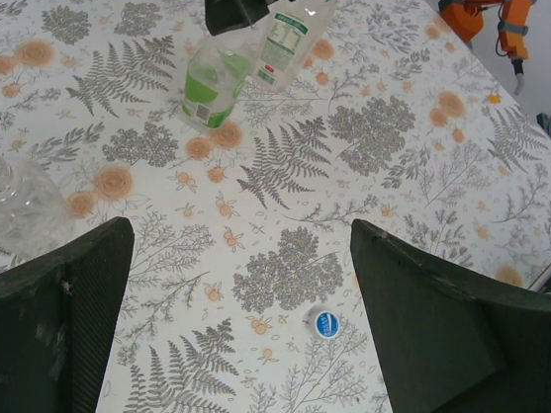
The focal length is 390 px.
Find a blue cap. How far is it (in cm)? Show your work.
Position in the image: (324, 325)
Edge pixels: (327, 311), (327, 339)
Apparent size = 339 - 311 = 28 px
Actual size ~ 2.8 cm
Distance = focal length * actual size / apparent size = 390 * 2.8 / 28 = 39.0 cm
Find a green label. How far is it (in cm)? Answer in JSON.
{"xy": [285, 36], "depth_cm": 43.9}
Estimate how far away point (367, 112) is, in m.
0.550
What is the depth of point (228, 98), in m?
0.408
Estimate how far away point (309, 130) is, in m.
0.514
